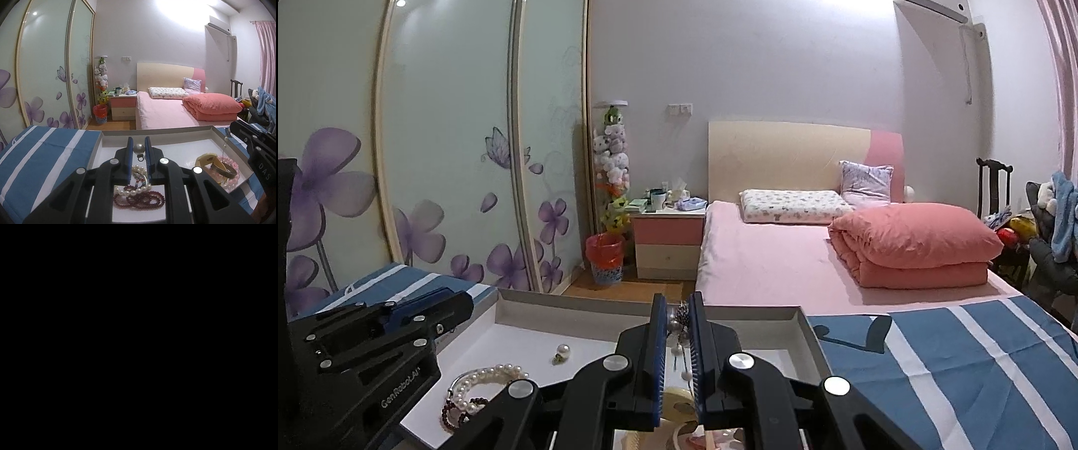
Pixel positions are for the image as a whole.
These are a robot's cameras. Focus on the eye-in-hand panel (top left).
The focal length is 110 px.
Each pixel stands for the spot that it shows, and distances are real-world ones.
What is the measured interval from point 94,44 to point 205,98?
81.78 inches

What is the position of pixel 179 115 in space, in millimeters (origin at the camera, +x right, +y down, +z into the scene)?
(450, 34, 1148)

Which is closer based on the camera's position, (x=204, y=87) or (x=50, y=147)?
(x=50, y=147)

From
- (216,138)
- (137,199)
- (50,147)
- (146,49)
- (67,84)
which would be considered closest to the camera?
(137,199)

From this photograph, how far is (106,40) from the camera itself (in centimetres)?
171.0

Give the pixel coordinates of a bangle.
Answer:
[223,169]

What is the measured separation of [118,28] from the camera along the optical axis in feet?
5.368

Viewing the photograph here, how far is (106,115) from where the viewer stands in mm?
1824

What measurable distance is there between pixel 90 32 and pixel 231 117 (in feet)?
8.695

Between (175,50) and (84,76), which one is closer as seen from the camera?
(84,76)

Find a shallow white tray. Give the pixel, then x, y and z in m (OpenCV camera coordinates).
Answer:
(157, 133), at (0.048, 0.053, 0.266)

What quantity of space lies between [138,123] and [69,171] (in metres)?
1.133

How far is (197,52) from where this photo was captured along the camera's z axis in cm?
182.5

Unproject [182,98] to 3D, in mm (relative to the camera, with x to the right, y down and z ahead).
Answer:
(719, -227, 1662)

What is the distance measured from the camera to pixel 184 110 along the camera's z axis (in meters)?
1.274

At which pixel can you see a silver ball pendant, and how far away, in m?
(139, 148), 0.113 m

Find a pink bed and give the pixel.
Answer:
(166,111)

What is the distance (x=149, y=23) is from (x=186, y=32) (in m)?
0.782

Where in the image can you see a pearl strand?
[132,192]

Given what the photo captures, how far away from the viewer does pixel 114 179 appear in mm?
64

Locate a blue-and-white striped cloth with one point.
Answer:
(41, 149)

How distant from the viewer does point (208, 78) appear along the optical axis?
79.53 inches

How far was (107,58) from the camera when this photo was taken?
184.7 centimetres
